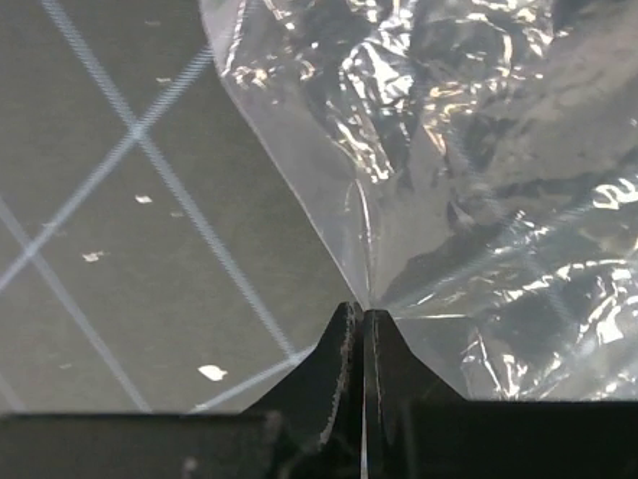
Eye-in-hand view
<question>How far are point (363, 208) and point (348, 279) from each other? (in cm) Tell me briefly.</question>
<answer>Straight-line distance, point (363, 208) to point (348, 279): 2.9 centimeters.</answer>
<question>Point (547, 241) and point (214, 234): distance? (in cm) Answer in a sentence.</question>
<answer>Measured in 3D, the distance from point (547, 241) to point (214, 234) is 12.6 centimeters.</answer>
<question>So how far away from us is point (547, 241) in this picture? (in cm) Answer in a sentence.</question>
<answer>Relative to the camera, point (547, 241) sits at a depth of 16.1 centimeters.</answer>
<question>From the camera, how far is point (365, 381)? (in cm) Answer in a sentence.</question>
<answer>Measured from the camera, point (365, 381) is 9.8 centimeters away.</answer>
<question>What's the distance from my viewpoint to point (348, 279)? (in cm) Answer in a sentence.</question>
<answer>In this image, the depth of point (348, 279) is roughly 20.1 centimeters.</answer>
